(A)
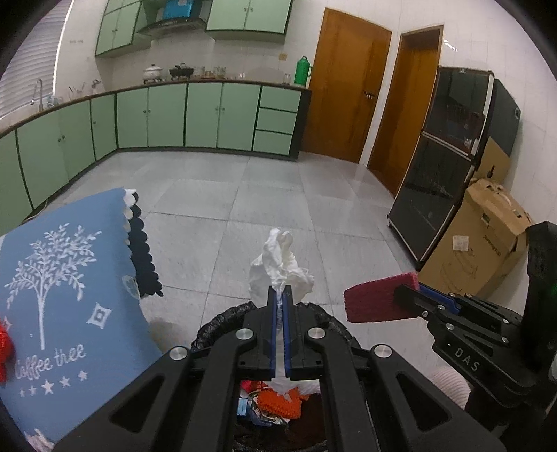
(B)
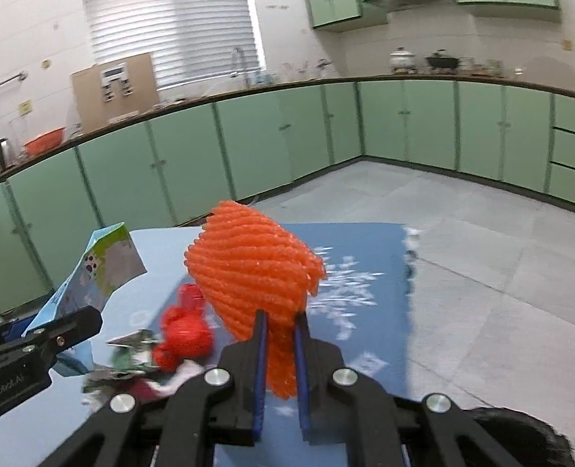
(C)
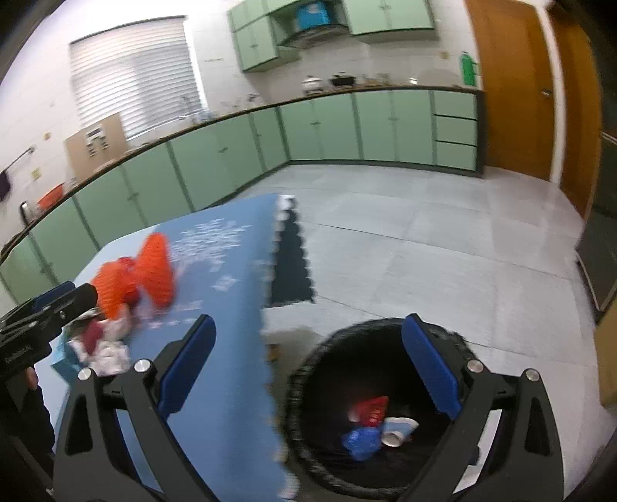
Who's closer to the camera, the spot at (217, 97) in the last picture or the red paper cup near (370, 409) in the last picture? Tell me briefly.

I'd say the red paper cup near (370, 409) in the last picture.

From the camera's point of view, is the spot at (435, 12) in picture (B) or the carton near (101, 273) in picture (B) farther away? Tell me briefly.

The spot at (435, 12) in picture (B), I'd say.

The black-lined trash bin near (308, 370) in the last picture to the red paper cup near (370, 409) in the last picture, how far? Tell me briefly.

I get 227 millimeters.

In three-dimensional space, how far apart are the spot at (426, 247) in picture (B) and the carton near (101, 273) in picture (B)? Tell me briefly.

It comes to 1346 millimeters.

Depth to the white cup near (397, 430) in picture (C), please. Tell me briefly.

It's roughly 395 millimeters from the lens.

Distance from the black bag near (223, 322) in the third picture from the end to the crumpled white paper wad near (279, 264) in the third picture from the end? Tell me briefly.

That's roughly 317 millimeters.

